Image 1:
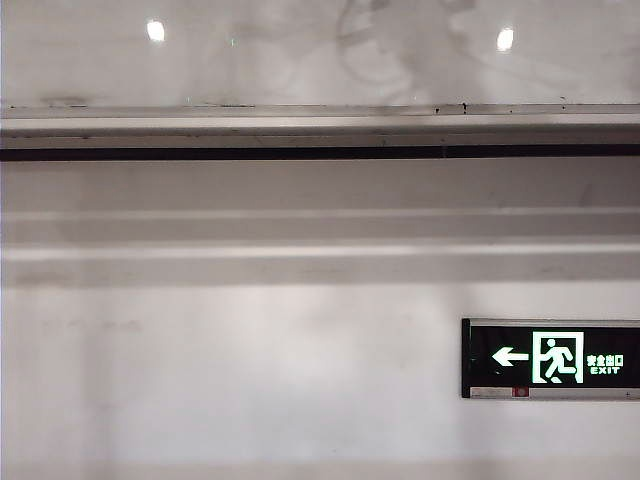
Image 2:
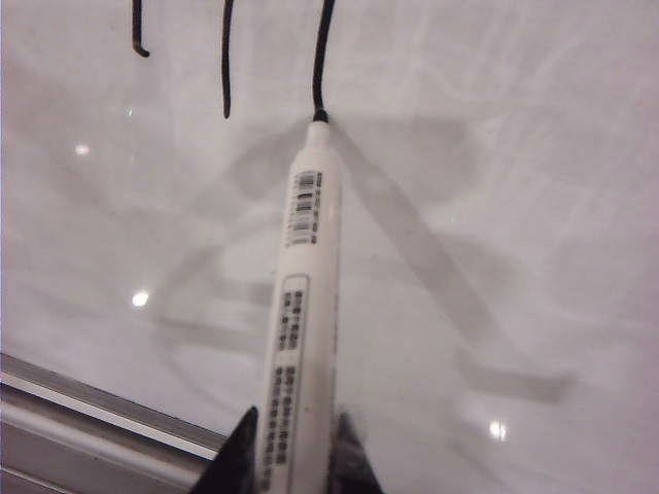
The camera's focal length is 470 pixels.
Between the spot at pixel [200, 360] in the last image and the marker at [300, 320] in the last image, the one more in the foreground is the marker at [300, 320] in the last image.
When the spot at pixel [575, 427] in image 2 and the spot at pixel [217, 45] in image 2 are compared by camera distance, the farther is the spot at pixel [575, 427] in image 2.
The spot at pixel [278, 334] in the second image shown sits 3.9 in from the camera.
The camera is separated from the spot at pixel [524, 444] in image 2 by 8.6 in.
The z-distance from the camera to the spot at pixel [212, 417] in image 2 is 10.9 in.
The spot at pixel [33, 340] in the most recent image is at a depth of 10.7 in.
